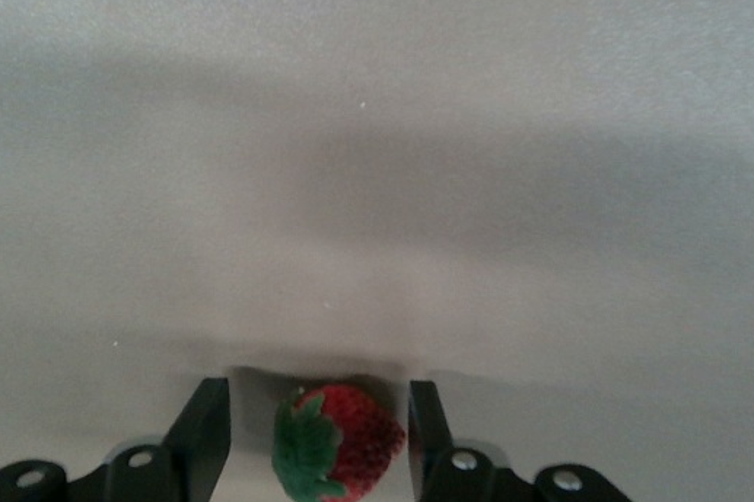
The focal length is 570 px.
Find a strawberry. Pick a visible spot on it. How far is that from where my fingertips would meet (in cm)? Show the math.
Where the fingertips would meet: at (322, 410), depth ~ 16.4 cm
Strawberry: at (337, 442), depth ~ 14.4 cm
Ahead = object depth - fingertip depth = 14.4 - 16.4 = -2.0 cm
Right of the fingertips ~ 0.5 cm
Down from the fingertips ~ 0.1 cm
Distance = sqrt(ahead**2 + right**2 + down**2) = sqrt((-2.0)**2 + 0.5**2 + 0.1**2) = 2.1 cm
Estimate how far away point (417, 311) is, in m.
0.16
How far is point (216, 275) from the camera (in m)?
0.16
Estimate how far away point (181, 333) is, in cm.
16.0
